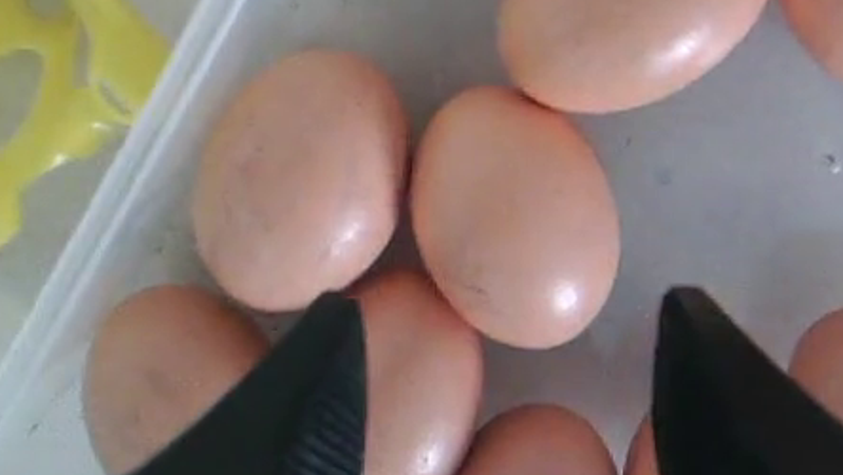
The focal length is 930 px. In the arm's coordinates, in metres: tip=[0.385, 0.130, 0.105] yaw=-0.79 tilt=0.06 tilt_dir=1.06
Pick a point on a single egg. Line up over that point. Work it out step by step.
Single egg: pixel (515, 217)
Spot straight below the gripper: (515, 188)
Offset right in the picture ≈ 0.001 m
Offset up in the picture ≈ -0.005 m
Picture right, in the arm's axes = (cos(yaw), sin(yaw)) = (cos(-0.79), sin(-0.79)) = (0.704, -0.710)
Picture up, in the arm's axes = (-sin(yaw), cos(yaw)) = (0.710, 0.704)
Move = offset right × picture right + offset up × picture up = 0.001 × (0.704, -0.710) + (-0.005) × (0.710, 0.704) = (-0.003, -0.004) m
Goal = tip + move = (0.385, 0.130) + (-0.003, -0.004) = (0.382, 0.126) m
Distance to move = √((-0.003)² + (-0.004)²) = 0.005 m
Already lined up (within 0.02 m)? 0.005 < 0.02, so yes
